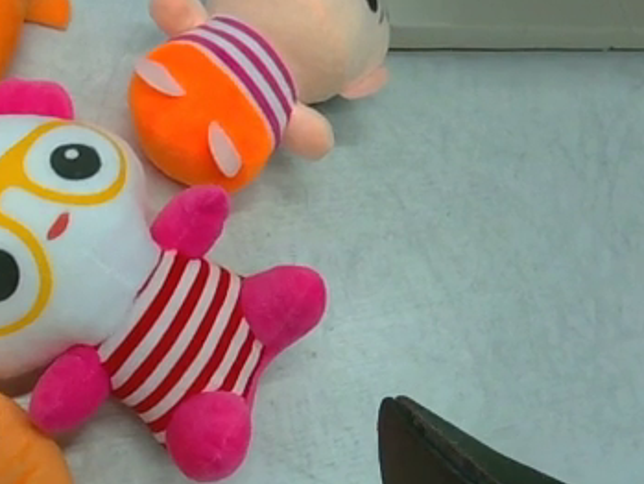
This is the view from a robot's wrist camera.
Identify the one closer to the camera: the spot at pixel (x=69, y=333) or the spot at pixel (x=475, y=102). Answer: the spot at pixel (x=69, y=333)
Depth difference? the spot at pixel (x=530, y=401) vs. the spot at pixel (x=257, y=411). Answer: 0.085 m
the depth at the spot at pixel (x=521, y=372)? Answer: 0.472 m
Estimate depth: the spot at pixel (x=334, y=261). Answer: 0.441 m
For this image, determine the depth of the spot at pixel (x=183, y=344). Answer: 0.311 m
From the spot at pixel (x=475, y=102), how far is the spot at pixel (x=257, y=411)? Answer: 0.285 m
